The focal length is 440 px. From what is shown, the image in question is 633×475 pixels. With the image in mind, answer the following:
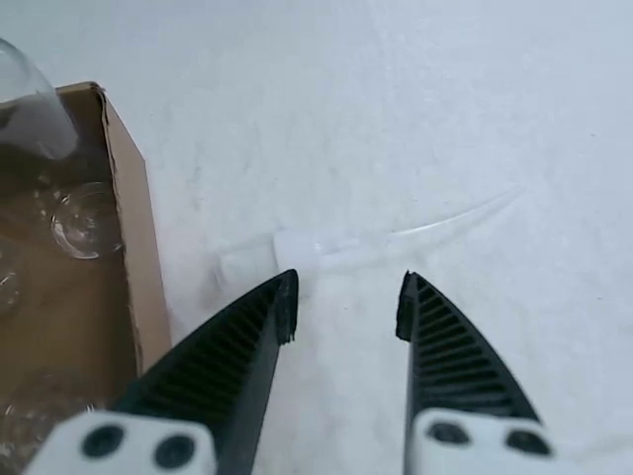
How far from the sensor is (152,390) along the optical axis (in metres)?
0.09

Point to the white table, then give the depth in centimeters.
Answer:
(475, 119), 25.0 centimeters

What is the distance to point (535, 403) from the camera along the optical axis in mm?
182

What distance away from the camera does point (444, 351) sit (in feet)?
0.35

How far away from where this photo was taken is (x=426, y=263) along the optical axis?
0.685 ft

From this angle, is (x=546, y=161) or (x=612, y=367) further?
(x=546, y=161)

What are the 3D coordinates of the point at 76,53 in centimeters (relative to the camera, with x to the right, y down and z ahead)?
(-14.8, -11.0, 26.6)

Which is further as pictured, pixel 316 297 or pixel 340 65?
pixel 340 65

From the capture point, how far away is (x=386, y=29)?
28.3 cm

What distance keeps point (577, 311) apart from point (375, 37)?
7.65 inches

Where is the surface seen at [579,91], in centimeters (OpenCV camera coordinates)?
(14.7, -8.5, 26.0)

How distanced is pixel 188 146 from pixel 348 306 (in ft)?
0.40

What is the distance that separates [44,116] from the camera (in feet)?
0.48

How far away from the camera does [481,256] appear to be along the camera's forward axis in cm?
21.1

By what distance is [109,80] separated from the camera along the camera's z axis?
257 millimetres

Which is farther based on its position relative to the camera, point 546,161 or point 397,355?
point 546,161

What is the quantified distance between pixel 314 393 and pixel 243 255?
0.07 m
